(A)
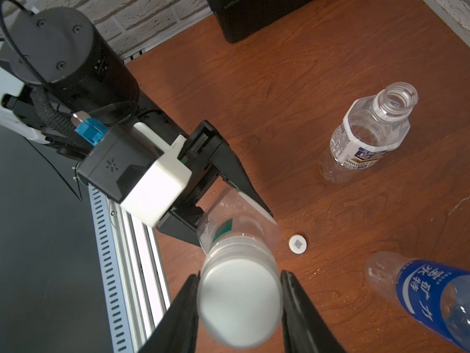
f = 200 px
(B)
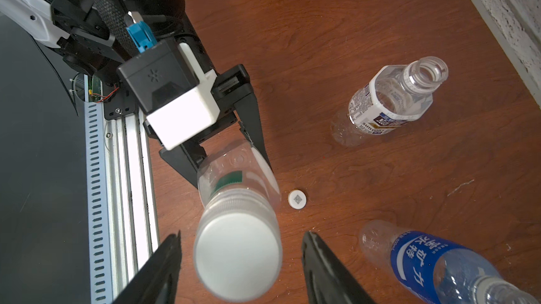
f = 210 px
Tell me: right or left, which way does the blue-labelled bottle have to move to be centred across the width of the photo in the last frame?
left
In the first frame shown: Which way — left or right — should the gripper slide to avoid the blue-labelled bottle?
left
